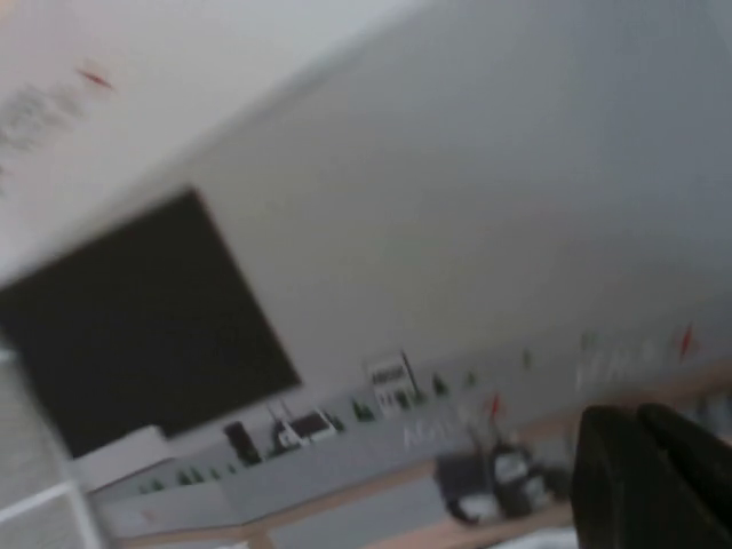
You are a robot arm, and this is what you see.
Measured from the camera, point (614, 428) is 10 centimeters away.
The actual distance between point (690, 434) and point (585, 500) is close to 2 centimeters.
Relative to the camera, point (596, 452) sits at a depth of 10 centimeters.
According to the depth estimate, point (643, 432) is 10 centimeters from the camera.
